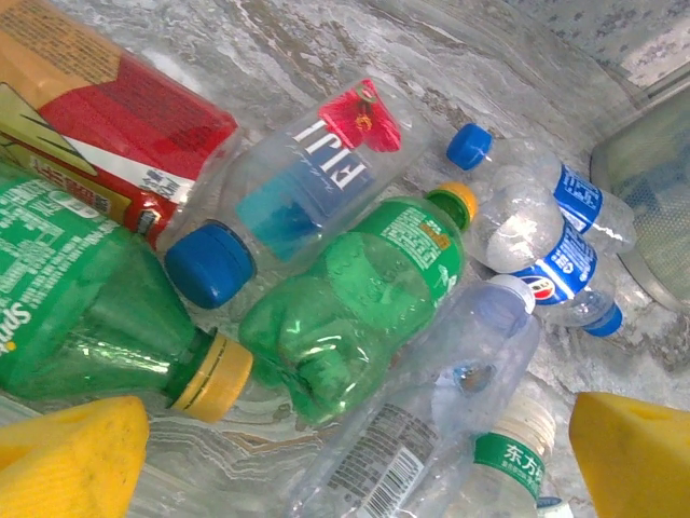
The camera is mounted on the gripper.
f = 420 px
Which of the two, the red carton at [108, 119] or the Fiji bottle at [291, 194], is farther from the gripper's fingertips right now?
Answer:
The red carton.
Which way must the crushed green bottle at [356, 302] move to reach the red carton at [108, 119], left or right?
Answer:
Left.
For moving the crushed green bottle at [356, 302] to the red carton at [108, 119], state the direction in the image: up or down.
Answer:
Up.
